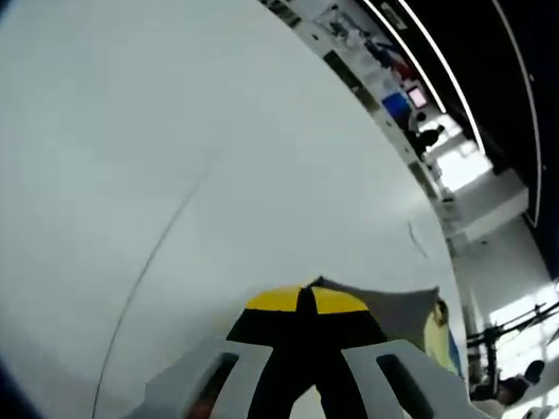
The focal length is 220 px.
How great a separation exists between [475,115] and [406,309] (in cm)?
575.4

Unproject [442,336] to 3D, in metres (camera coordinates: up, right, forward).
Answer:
(-0.312, 0.363, 0.358)

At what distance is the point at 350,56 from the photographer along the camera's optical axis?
171.8cm

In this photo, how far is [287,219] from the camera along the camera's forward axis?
196 mm

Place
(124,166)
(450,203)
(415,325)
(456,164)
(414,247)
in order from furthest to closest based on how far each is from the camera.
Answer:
(456,164), (450,203), (414,247), (415,325), (124,166)

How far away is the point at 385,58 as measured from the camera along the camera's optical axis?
4.136 m

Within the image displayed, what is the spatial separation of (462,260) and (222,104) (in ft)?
17.959

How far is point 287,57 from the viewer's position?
427 millimetres

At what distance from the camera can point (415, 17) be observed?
8.386 feet

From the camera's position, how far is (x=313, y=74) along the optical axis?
506 mm

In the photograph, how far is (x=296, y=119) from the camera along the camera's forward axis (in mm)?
304

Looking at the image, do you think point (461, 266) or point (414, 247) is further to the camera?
point (461, 266)

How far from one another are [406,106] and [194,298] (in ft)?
8.448

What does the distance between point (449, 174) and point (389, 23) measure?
424.3 centimetres

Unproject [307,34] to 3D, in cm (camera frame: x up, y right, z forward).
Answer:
(157.7, 20.8, 157.1)

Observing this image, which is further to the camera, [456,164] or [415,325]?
[456,164]

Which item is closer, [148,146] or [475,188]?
[148,146]

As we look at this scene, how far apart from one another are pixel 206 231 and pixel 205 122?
9.7 centimetres

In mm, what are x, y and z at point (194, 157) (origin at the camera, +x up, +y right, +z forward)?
(37, -63, 154)

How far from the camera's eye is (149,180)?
122 millimetres

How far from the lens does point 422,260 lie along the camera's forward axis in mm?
470

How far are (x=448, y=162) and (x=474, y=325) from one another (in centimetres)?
441.7

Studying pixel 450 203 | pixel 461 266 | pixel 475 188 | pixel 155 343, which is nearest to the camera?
pixel 155 343
